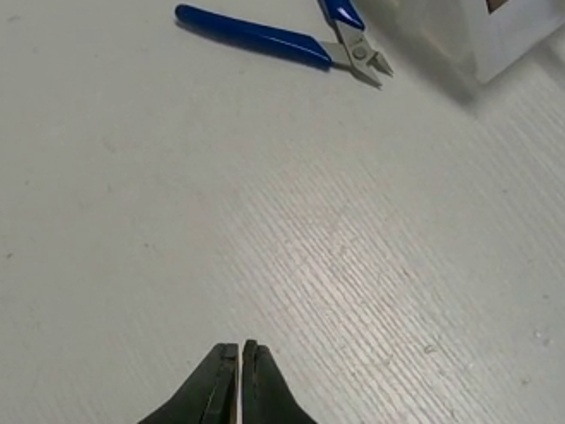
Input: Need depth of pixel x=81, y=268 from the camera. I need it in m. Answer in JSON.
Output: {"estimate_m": 0.343}
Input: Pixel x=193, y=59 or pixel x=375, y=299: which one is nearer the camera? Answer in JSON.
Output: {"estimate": "pixel x=375, y=299"}
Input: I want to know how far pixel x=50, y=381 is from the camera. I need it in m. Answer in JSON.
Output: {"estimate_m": 0.322}
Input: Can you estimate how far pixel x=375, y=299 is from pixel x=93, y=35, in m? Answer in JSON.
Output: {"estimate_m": 0.219}
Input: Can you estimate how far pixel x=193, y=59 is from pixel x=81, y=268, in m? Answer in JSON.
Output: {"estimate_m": 0.132}
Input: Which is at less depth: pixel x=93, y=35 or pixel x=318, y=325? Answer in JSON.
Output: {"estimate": "pixel x=318, y=325"}
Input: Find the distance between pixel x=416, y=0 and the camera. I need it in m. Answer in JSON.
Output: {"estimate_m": 0.360}
